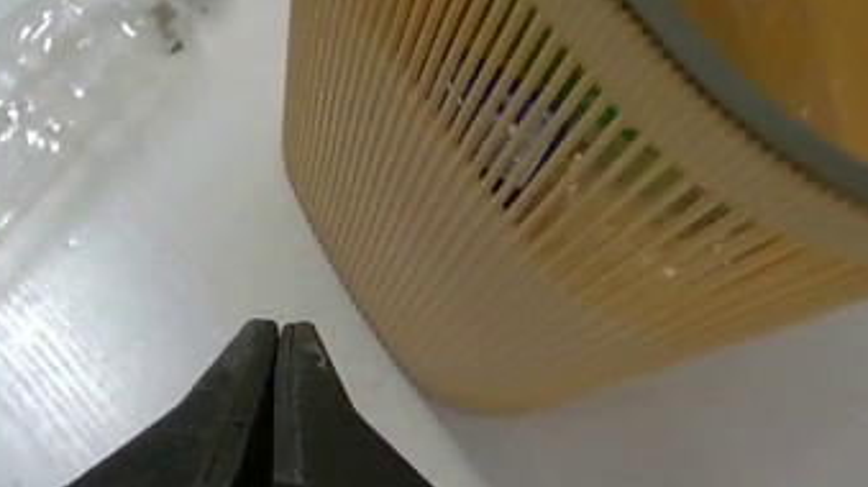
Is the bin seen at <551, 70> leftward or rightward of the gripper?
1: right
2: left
1: right
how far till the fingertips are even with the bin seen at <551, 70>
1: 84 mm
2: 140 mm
1: 84 mm
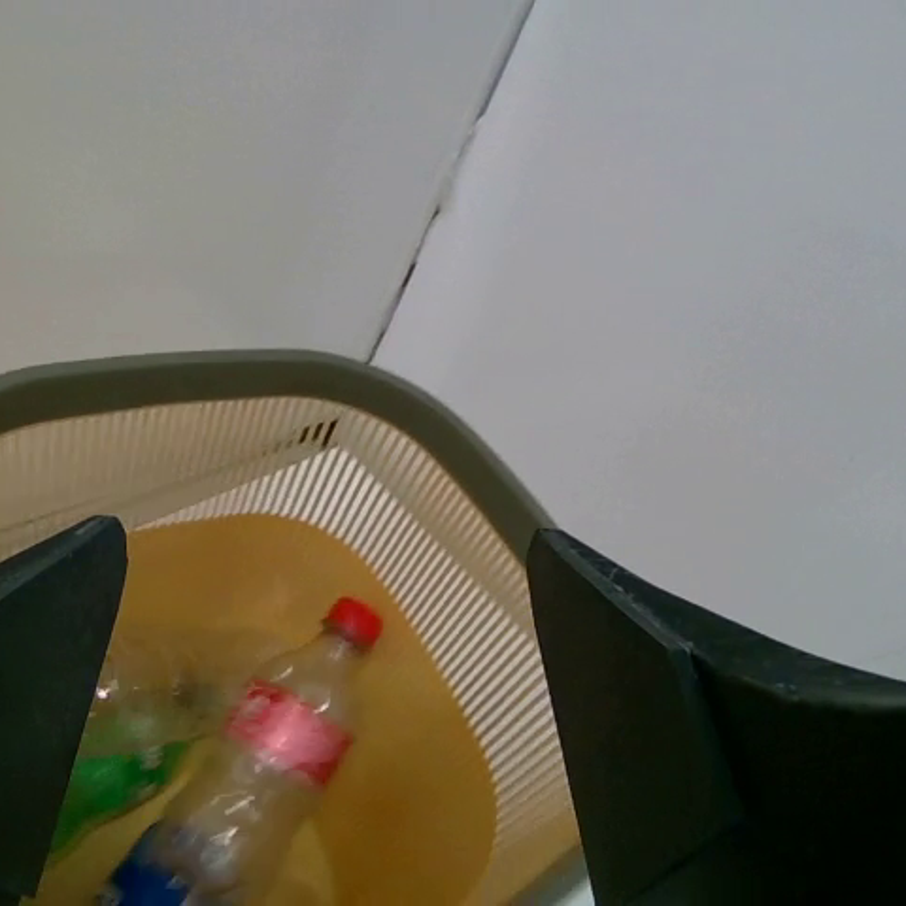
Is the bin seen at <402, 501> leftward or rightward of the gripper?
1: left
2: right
2: right
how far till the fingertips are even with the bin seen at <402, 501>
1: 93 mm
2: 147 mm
2: 147 mm
